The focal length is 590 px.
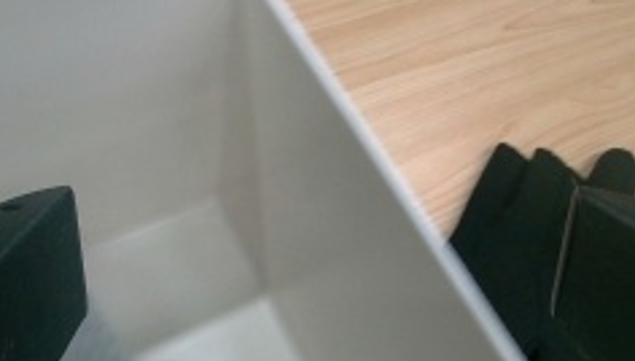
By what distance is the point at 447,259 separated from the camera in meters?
0.133

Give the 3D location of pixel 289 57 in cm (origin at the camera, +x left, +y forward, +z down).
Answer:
(0.8, 16.2, -3.3)

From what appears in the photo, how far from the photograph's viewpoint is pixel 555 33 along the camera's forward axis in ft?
1.301

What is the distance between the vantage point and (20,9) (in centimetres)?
15.1

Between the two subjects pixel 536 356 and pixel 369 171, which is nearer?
pixel 369 171

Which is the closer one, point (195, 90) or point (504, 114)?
point (195, 90)

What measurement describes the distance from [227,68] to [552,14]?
0.284m

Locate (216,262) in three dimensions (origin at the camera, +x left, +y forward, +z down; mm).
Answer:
(47, 266, 38)

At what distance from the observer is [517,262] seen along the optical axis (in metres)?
0.282

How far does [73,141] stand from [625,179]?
0.283 meters

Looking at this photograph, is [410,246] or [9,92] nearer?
[410,246]

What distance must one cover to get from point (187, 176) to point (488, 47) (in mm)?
222

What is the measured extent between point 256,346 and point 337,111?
138mm

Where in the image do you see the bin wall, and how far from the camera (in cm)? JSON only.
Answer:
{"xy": [413, 311], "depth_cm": 15.2}

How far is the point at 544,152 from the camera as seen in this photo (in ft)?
1.070

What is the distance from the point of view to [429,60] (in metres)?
0.364

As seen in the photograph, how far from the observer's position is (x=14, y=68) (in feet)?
0.543

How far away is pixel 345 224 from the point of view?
6.72 inches
